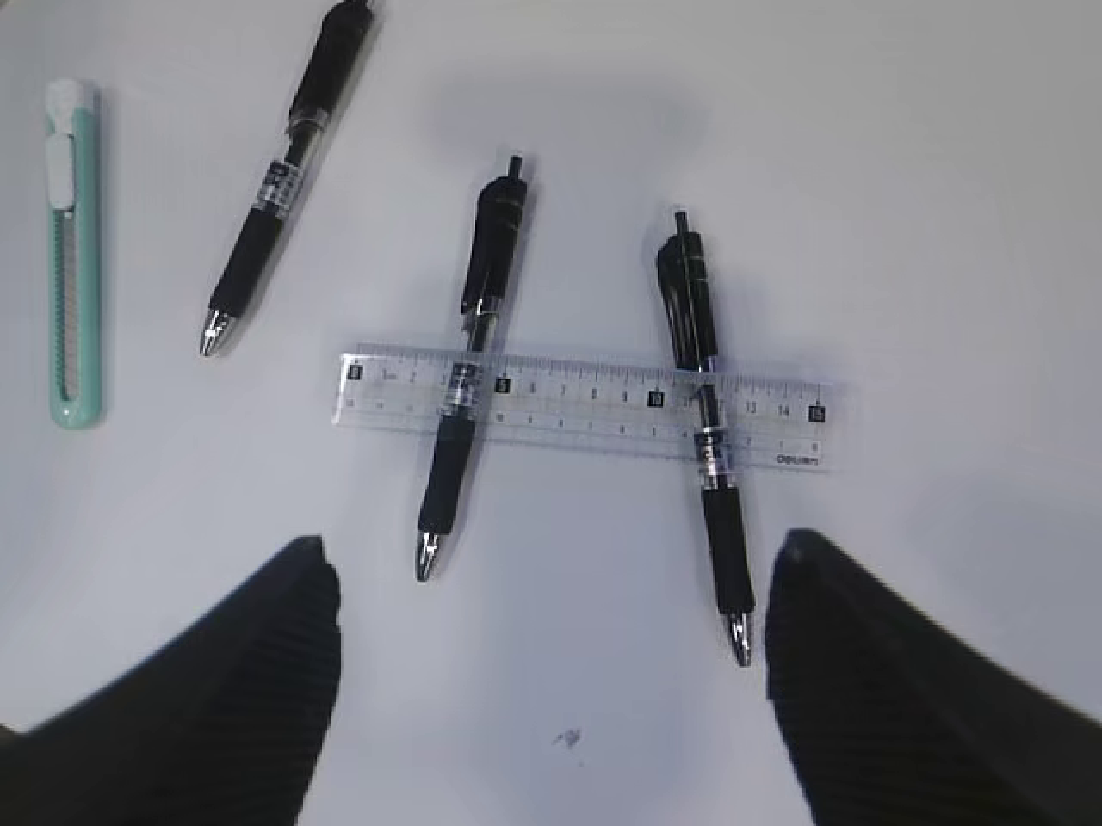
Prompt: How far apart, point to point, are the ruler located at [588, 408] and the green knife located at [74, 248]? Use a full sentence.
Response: The segment joining the ruler and the green knife has a length of 19.2 cm.

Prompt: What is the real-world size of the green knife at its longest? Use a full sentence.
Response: Measured along its longest side, the green knife is about 12.7 cm.

